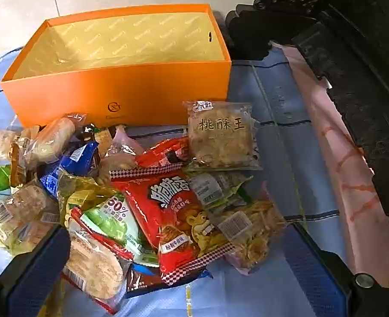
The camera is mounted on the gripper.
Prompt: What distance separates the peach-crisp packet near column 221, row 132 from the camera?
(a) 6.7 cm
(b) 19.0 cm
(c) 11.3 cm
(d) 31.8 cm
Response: d

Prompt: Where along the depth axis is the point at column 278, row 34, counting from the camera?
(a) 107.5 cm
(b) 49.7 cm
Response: b

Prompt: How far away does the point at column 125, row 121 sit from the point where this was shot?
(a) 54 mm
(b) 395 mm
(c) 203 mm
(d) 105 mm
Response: b

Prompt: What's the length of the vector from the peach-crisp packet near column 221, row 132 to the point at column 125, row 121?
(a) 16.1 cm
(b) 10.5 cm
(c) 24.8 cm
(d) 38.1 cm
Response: a

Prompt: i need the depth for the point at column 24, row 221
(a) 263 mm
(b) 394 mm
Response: a

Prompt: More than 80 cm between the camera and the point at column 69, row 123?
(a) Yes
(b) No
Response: b

